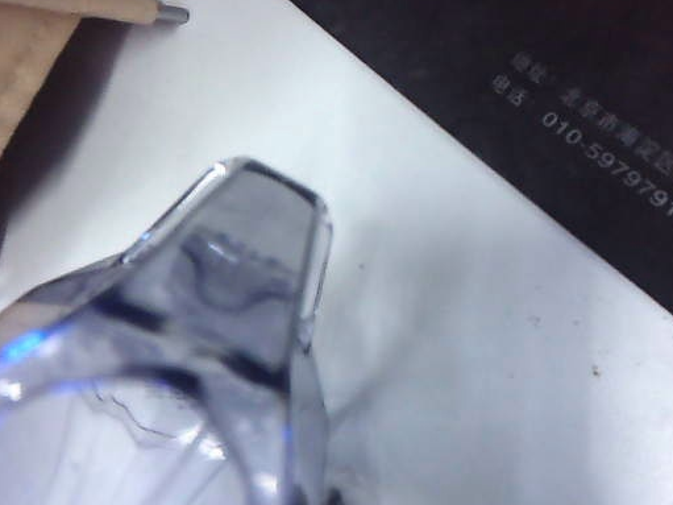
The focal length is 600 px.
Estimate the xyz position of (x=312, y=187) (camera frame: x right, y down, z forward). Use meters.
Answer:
(-0.007, -0.019, 0.180)

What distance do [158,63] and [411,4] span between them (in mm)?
92

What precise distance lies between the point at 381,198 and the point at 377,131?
0.067 feet

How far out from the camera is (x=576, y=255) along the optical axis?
146 mm

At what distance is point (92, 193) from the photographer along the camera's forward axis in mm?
216

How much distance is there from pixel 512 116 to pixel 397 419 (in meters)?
0.086

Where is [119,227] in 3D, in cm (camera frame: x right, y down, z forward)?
(-7.4, -0.8, 20.8)

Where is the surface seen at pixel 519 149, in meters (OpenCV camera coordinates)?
(0.048, -0.027, 0.155)

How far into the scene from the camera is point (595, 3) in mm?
154

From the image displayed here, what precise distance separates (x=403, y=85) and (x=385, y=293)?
60 mm

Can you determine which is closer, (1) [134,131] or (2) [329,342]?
(2) [329,342]

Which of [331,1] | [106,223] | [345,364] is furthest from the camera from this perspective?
[106,223]

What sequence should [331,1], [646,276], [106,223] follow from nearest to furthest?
1. [646,276]
2. [331,1]
3. [106,223]

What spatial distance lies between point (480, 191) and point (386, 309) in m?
0.041

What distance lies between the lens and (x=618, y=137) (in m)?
0.146

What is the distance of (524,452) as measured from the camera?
143 millimetres

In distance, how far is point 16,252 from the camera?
22.7 cm

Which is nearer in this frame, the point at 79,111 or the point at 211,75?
the point at 211,75

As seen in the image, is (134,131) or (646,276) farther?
(134,131)

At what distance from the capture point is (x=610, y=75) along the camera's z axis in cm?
14.9

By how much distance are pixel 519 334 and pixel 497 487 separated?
0.038 m

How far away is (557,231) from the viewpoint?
149mm

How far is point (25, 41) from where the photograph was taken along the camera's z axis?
0.185 m
